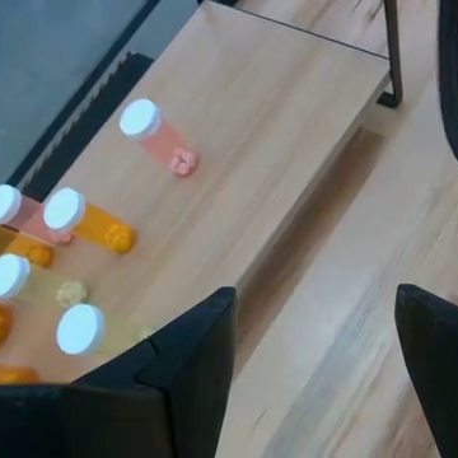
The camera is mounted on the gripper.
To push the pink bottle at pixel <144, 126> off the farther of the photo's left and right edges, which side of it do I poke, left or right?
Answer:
Left
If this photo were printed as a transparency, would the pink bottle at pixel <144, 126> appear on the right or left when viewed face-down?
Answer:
Right
